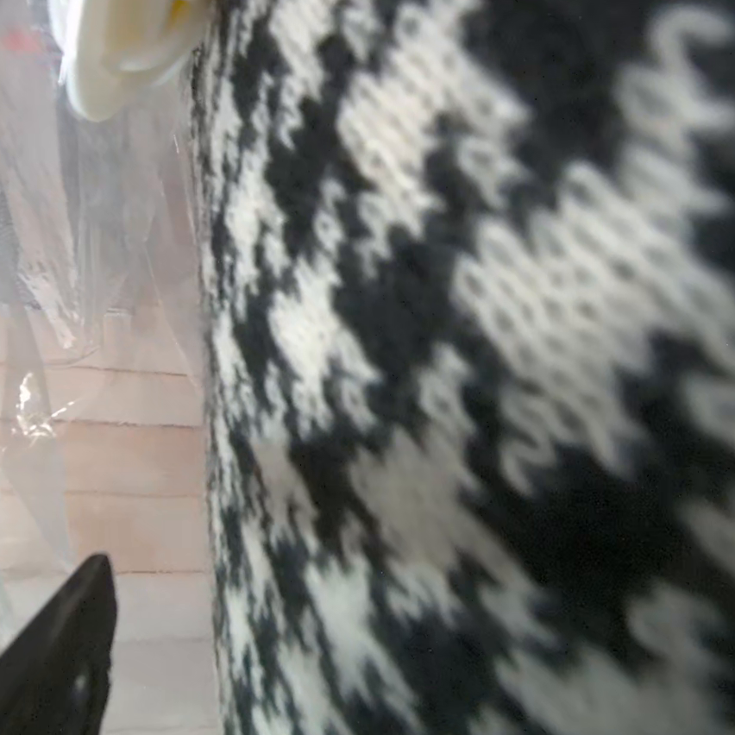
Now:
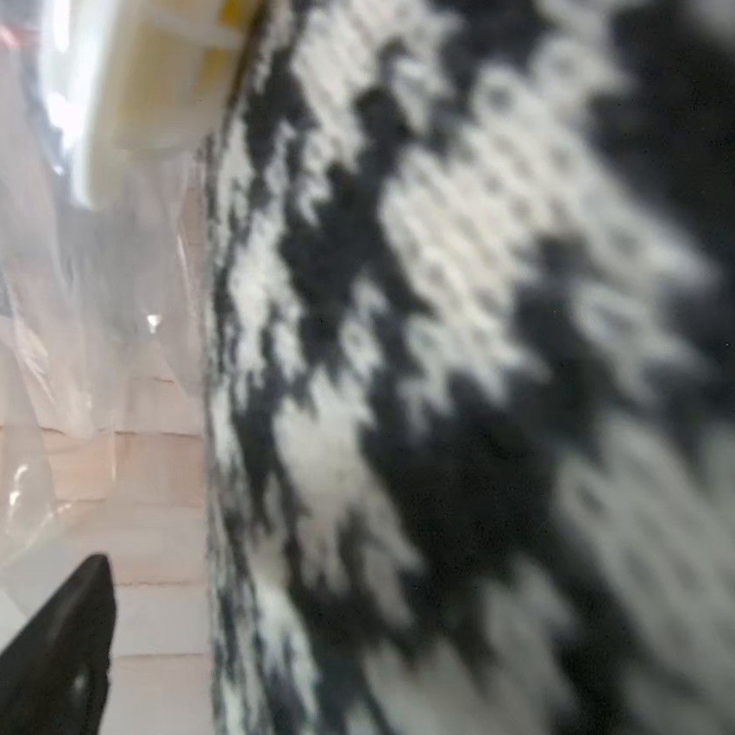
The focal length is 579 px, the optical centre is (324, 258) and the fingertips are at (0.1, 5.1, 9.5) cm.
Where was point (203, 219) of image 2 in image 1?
[199, 182]
